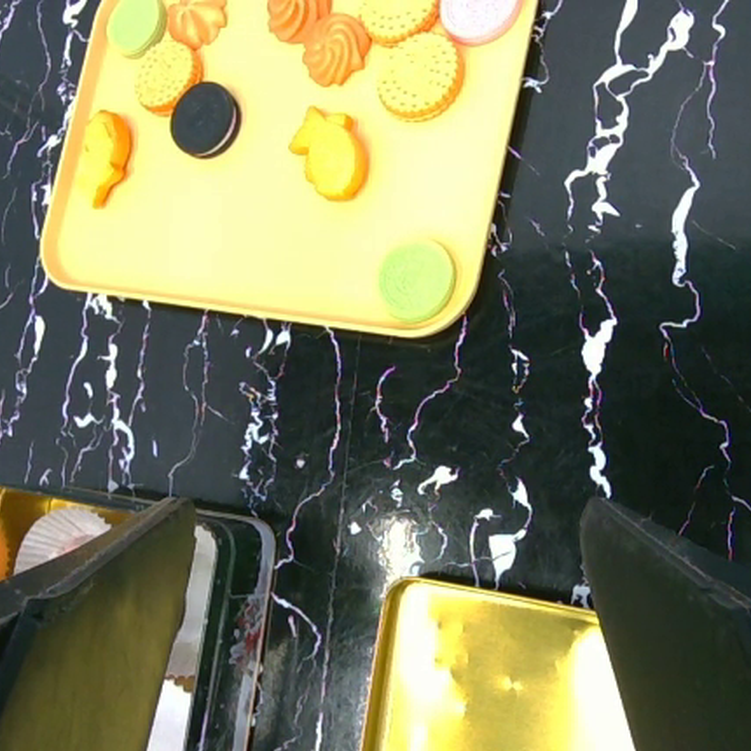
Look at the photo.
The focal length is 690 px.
Counting only the direction the gripper points, the orange fish-shaped cookie located at [334, 152] is ahead of the jaw tips by 28 cm.
The side-to-side move that centers the gripper on the orange fish-shaped cookie located at [334, 152] is 3 cm left.
For the fingertips to be even with the round black cookie located at [205, 114], the arm must advance 34 cm.
The distance separating the gold tin located at [496, 734] from the fingertips is 23 cm.
Lining my fingers up with the round black cookie located at [205, 114] takes a sideways move of 11 cm left.
